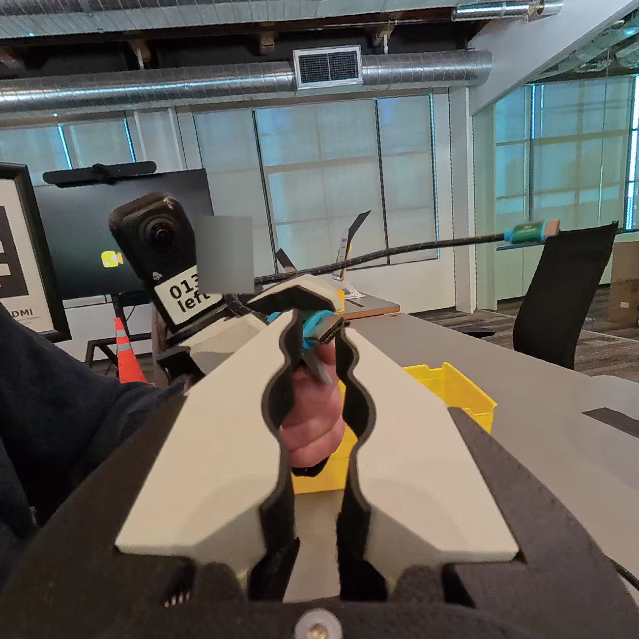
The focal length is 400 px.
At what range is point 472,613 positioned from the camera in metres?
0.05

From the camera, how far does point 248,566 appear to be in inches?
2.67

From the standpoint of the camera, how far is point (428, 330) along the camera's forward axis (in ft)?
4.90

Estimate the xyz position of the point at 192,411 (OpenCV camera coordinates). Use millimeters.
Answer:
(-29, 22, 89)

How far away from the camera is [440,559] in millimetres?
59

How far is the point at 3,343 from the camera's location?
36.8cm

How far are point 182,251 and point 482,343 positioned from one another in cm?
112.7

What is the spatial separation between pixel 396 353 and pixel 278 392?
1162mm

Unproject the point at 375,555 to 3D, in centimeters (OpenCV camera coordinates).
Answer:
(1.0, 4.4, 6.8)

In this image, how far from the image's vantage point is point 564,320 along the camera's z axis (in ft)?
4.01

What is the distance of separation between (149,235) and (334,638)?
25.2 centimetres

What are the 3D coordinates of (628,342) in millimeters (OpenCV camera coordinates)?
(2555, 230, 3288)

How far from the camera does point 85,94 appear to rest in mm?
4164

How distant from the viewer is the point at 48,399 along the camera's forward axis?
0.38m

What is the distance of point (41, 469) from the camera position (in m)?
0.37
